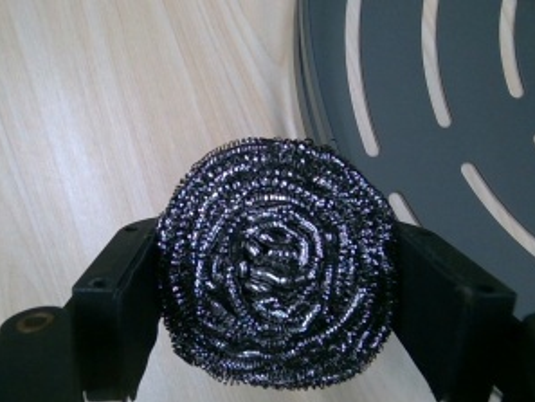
0.067m of clearance, enough for the round steel-wool scourer? Format: JSON
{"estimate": true}
